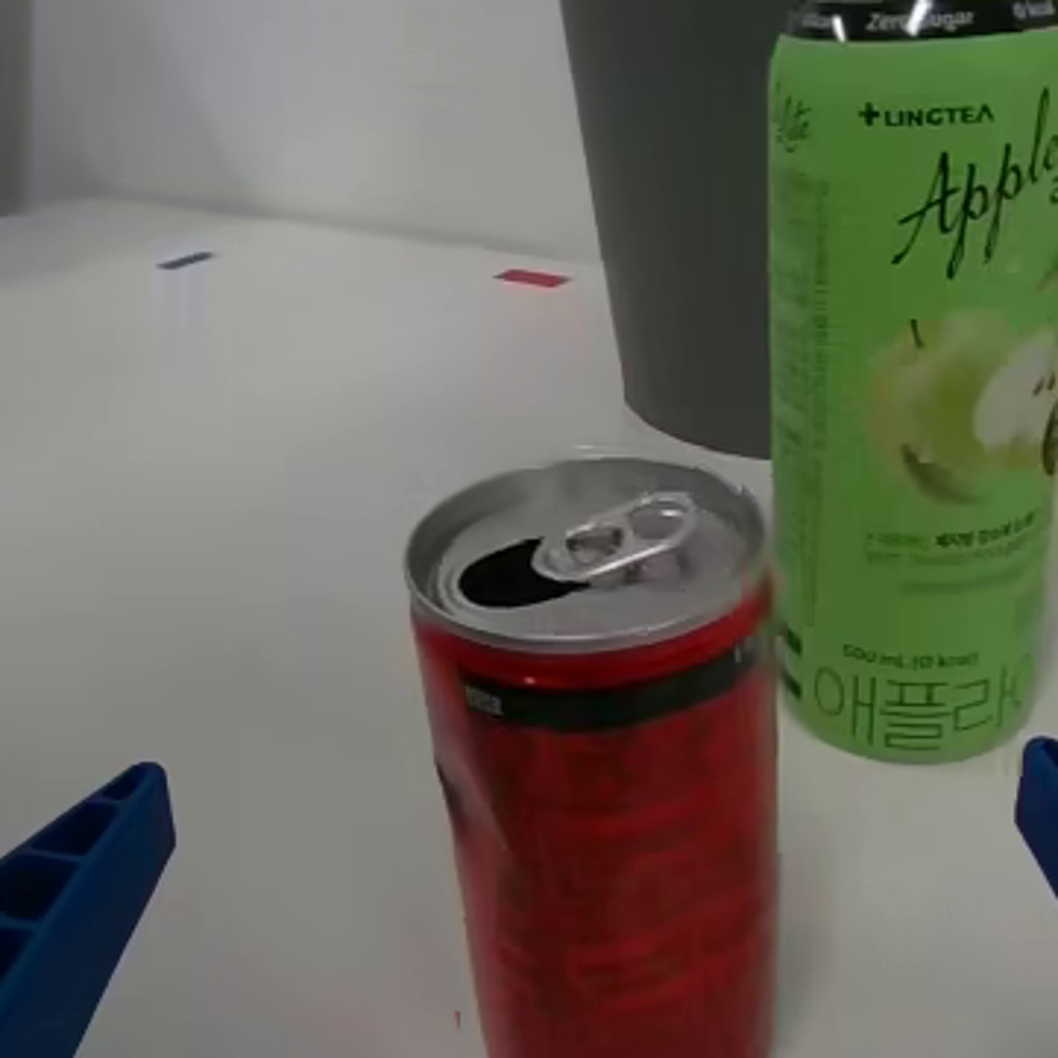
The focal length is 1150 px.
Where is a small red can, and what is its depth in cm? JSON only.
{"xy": [602, 819], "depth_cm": 15.4}
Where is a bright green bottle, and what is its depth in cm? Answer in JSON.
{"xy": [927, 303], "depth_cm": 21.7}
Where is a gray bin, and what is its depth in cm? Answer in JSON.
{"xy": [748, 42], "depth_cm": 34.4}
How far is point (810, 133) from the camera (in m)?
0.21
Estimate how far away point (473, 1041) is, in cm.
21.2
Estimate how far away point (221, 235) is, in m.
0.80
